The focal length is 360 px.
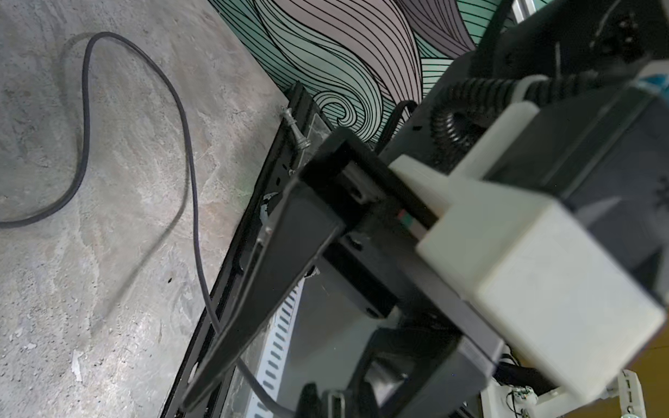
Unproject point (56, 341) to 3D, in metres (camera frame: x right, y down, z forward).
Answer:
(-0.216, 0.095, 0.290)

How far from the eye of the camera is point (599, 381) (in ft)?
0.207

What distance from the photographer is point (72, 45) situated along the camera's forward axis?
14.40 inches

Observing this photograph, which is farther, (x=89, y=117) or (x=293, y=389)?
(x=293, y=389)

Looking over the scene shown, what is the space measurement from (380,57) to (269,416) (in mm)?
559

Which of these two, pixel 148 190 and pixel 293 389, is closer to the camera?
pixel 148 190

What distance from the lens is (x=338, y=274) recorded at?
16.5cm

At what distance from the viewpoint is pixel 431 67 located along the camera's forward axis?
2.174 ft

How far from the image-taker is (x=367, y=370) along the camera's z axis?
0.570 ft

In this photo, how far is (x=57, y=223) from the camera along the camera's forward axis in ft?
1.025

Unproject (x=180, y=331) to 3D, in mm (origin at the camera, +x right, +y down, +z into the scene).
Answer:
(-154, 113, 372)

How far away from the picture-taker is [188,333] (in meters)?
0.380

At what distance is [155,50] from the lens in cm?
44.8

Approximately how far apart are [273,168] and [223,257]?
6.60 inches

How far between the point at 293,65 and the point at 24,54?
1.444 feet

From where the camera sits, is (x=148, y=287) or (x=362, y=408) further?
(x=148, y=287)

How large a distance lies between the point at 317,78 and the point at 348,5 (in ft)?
0.469
